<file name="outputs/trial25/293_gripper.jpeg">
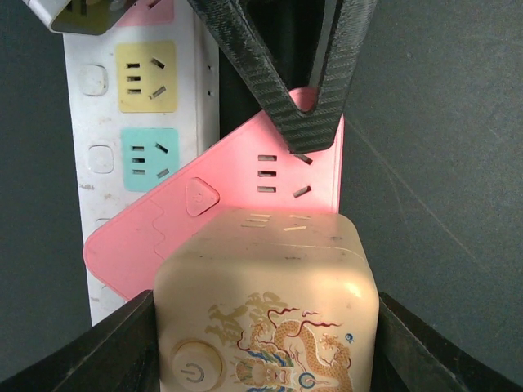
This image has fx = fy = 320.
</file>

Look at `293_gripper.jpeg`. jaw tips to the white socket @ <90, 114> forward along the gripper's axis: 99 mm.
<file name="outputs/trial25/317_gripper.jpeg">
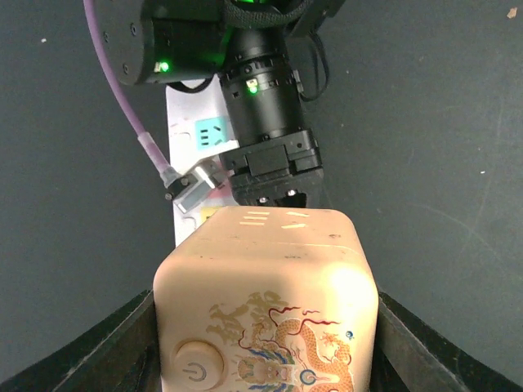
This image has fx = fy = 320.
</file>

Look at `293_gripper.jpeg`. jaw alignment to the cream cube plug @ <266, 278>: 1 mm right / 22 mm up.
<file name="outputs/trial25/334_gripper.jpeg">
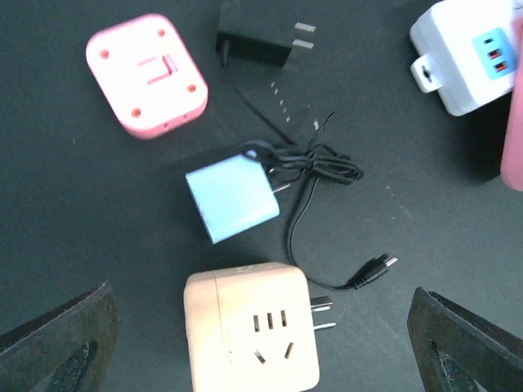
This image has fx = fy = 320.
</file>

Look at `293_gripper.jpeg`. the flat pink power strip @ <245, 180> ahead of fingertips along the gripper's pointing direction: 49 mm.
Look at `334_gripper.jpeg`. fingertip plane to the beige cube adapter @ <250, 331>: 32 mm.
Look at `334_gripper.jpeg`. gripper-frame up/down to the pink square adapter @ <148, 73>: 56 mm up.
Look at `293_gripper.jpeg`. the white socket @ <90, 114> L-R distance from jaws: 94 mm left.
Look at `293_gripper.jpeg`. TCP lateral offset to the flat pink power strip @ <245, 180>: 8 mm left.
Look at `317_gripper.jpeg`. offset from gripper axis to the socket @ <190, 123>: 75 mm left / 1 mm up.
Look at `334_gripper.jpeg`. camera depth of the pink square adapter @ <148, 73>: 191 mm.
